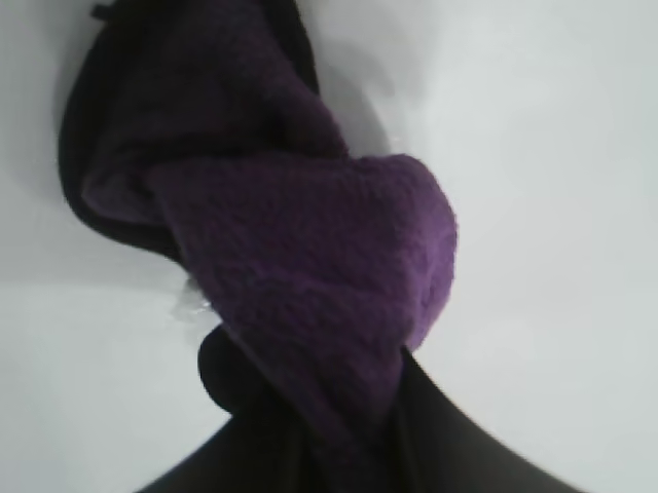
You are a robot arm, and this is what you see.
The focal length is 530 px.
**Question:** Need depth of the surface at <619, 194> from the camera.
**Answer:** Roughly 0.183 metres from the viewpoint.

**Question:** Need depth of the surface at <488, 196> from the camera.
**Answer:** Roughly 0.171 metres from the viewpoint.

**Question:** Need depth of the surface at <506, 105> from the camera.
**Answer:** Roughly 0.154 metres from the viewpoint.

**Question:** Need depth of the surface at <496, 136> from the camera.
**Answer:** Roughly 0.159 metres from the viewpoint.

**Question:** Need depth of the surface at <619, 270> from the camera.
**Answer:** Roughly 0.203 metres from the viewpoint.

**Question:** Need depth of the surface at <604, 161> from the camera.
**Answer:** Roughly 0.173 metres from the viewpoint.

